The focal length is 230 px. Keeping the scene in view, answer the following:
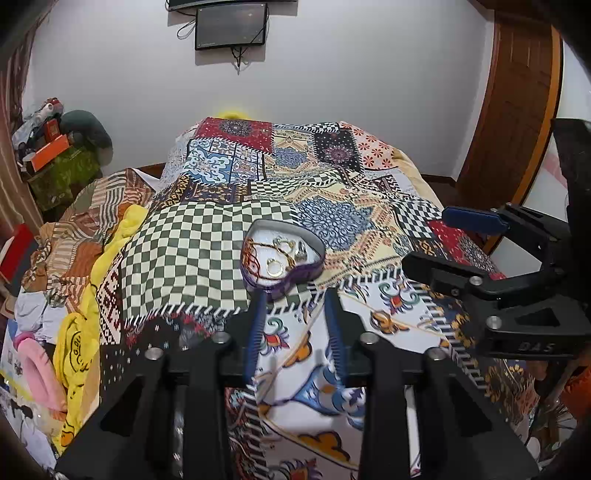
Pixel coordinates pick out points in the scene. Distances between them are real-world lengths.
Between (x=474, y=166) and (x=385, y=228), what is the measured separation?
200.2 centimetres

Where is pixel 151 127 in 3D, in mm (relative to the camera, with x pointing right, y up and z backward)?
(-931, 709, -1120)

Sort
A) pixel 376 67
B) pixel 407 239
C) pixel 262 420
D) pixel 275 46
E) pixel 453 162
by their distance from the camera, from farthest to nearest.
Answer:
1. pixel 453 162
2. pixel 376 67
3. pixel 275 46
4. pixel 407 239
5. pixel 262 420

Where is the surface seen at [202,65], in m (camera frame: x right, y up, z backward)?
(-0.543, 0.996, -0.950)

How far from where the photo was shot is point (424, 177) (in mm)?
1831

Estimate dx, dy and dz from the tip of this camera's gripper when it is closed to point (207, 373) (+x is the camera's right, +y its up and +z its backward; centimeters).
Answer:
(-2.8, -0.8, 7.2)

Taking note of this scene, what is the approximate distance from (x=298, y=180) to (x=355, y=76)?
46.46 inches

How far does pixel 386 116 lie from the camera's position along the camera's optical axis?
4.551 feet

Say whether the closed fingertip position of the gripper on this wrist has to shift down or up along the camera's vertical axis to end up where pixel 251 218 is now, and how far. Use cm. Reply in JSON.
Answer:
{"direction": "up", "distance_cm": 6.4}

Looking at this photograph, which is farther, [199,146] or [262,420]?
[199,146]

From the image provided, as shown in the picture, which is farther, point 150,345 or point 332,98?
point 332,98

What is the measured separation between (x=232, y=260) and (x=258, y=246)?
41mm

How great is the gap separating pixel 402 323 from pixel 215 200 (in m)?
0.323

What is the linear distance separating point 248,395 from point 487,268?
0.438 m

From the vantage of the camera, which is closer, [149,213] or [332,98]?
[149,213]

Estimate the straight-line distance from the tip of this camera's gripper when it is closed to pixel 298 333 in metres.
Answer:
0.095

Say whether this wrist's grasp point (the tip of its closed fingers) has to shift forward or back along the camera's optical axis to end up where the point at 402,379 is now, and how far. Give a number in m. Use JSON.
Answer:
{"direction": "back", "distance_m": 0.075}

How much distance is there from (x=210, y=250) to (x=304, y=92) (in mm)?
1315

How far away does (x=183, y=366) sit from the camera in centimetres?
6.3

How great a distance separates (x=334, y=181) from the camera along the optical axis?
43.1cm

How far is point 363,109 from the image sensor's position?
1.336m

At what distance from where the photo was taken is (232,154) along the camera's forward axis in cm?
55.0

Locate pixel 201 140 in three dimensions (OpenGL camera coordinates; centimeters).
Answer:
(-25.9, 26.5, -54.0)

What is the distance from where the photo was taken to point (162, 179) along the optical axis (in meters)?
0.497

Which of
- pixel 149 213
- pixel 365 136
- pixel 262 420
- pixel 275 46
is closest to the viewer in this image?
pixel 262 420

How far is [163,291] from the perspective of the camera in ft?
0.719

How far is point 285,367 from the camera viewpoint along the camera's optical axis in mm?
174
